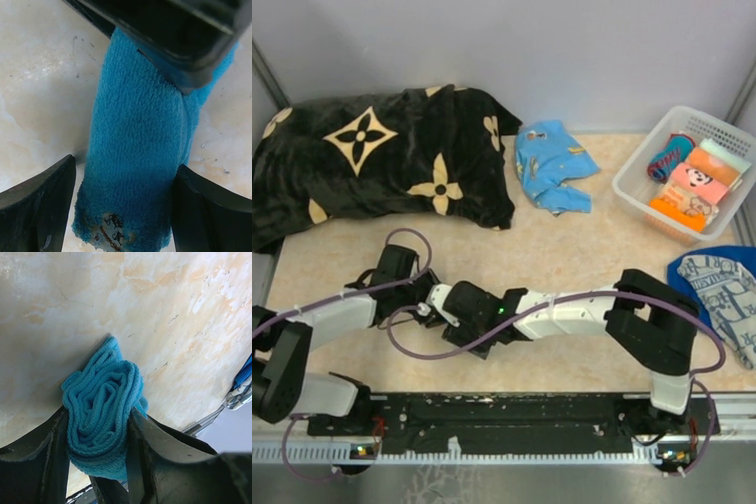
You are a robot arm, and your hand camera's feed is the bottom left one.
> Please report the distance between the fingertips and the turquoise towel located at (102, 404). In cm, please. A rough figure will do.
About 2 centimeters from the turquoise towel located at (102, 404).
